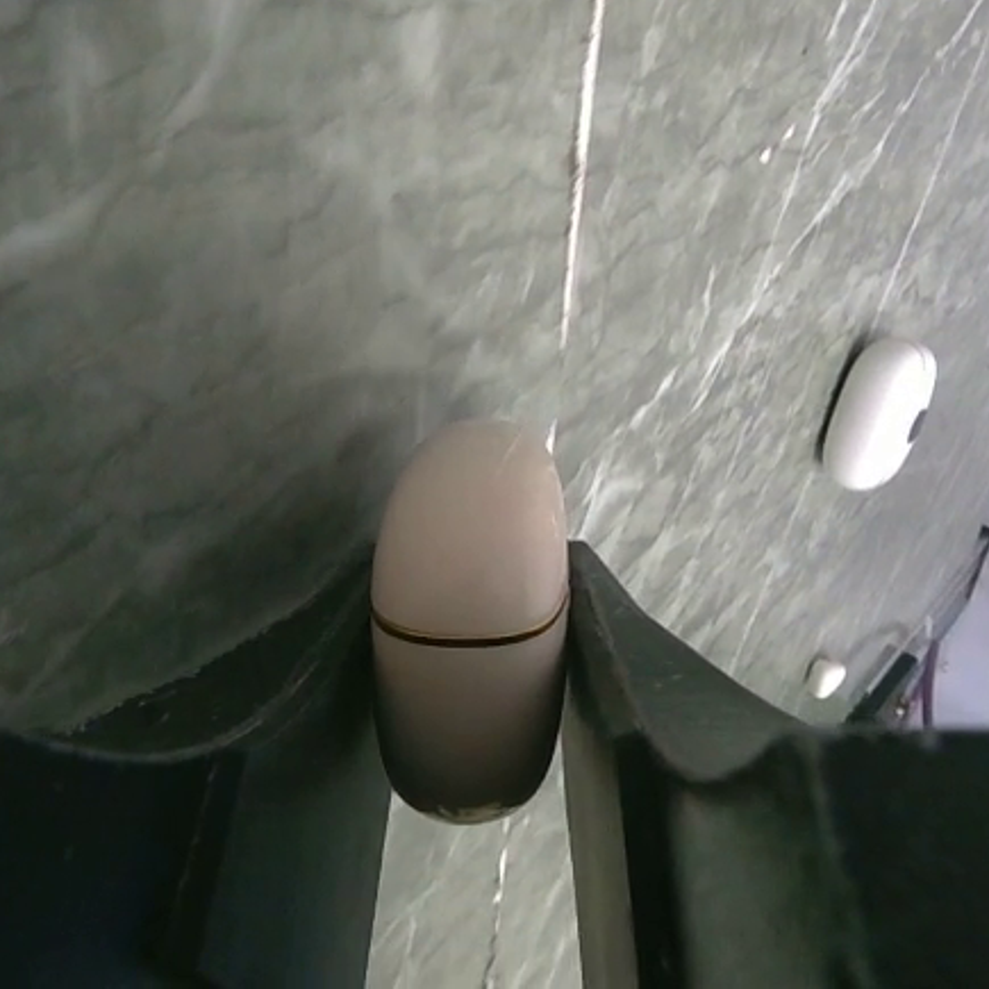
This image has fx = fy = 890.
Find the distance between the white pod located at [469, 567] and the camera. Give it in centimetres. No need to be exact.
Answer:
9 centimeters
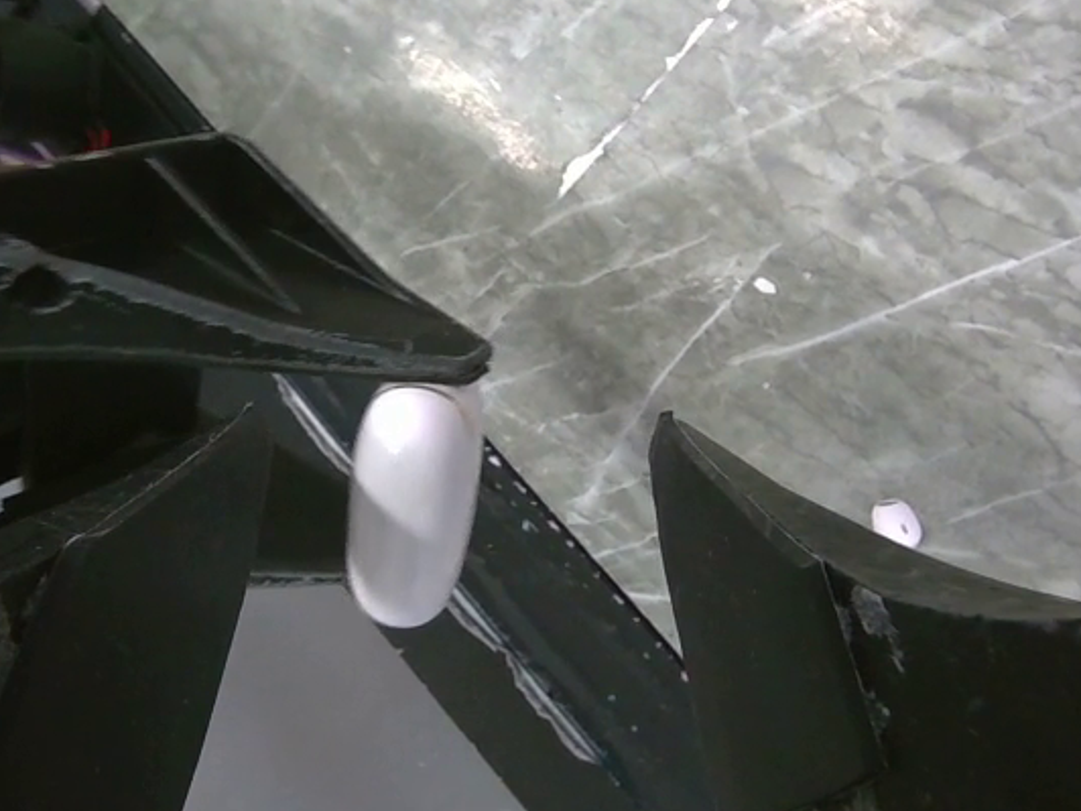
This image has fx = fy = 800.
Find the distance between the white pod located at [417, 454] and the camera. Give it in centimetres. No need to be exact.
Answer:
15 centimeters
